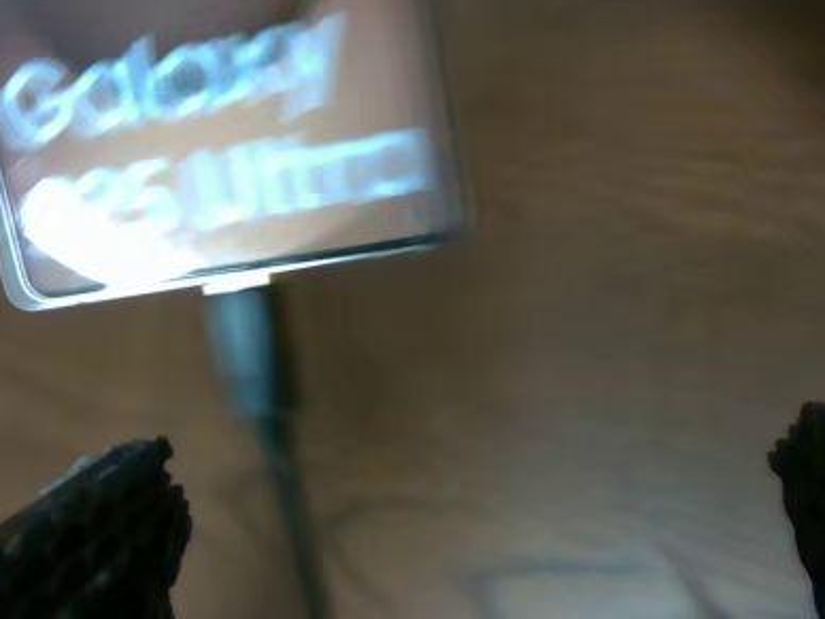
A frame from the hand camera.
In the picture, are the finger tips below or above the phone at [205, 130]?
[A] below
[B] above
A
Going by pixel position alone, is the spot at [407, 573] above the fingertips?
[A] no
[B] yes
A
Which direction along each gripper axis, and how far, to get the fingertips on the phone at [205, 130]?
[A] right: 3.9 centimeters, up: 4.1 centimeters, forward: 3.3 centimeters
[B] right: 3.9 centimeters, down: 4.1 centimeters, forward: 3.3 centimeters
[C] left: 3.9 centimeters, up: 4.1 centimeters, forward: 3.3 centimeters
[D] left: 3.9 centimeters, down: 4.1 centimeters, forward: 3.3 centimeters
C
